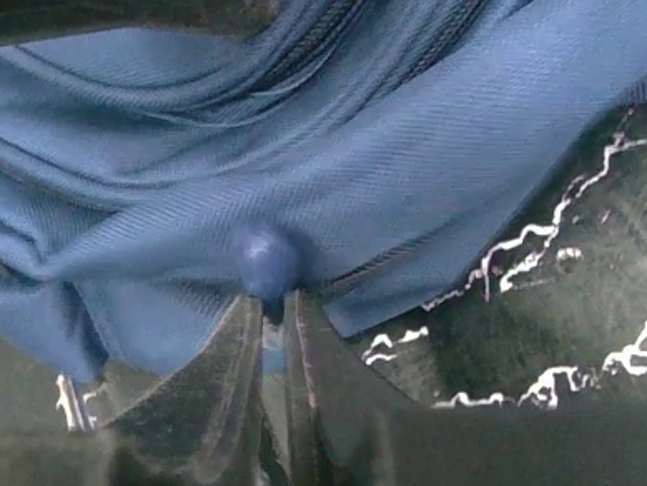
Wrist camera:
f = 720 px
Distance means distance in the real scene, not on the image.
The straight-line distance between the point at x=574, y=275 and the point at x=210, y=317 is 10 cm.
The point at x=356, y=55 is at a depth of 15 cm.
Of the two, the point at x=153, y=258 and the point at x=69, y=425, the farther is the point at x=69, y=425.
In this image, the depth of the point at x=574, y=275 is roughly 19 cm.
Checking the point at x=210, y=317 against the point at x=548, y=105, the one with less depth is the point at x=548, y=105.
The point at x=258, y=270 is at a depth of 15 cm.
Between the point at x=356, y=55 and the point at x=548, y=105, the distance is 4 cm.
